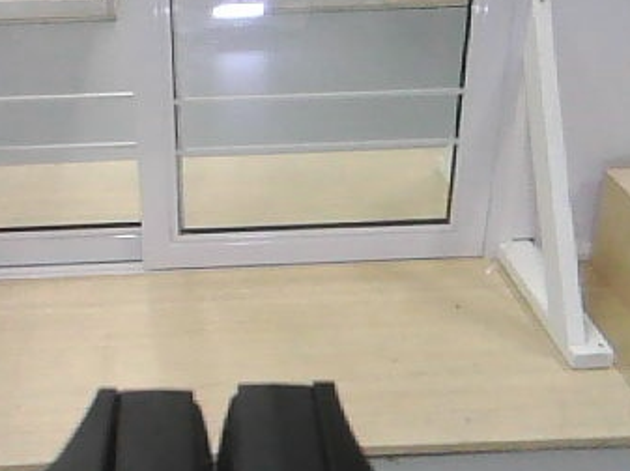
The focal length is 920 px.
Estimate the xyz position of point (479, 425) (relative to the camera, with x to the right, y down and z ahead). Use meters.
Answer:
(0.253, 0.296, 1.496)

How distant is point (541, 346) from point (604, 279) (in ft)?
0.954

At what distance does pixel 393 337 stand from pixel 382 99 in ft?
1.496

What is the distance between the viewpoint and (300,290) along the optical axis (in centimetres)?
182.5

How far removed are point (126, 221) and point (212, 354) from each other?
15.32 inches

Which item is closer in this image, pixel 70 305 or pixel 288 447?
pixel 288 447

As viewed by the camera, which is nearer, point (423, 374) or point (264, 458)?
point (264, 458)

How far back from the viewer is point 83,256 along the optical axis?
1.851 meters

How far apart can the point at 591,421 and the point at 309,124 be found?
726mm

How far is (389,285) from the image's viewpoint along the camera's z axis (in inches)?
73.25

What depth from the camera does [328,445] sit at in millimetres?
111

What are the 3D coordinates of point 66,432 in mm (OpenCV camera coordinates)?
(-378, 302, 1394)

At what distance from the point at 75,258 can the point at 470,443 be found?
2.823 ft

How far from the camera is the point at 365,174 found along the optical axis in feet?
6.141

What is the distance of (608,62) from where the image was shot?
1.839 meters

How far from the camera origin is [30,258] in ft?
6.024

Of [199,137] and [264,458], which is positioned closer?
[264,458]

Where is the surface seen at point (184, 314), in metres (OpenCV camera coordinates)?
(-0.245, 0.151, 1.730)

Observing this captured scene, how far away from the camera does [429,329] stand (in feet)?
5.646

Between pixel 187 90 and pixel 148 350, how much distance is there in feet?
1.629

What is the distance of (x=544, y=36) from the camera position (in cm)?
176.1
